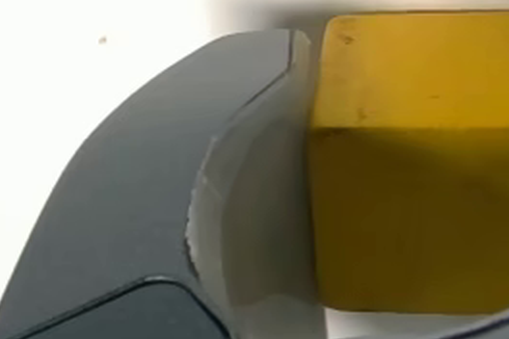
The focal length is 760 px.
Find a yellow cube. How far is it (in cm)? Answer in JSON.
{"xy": [440, 155], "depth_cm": 11.3}
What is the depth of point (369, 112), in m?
0.12
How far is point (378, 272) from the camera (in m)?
0.12
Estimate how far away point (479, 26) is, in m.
0.14
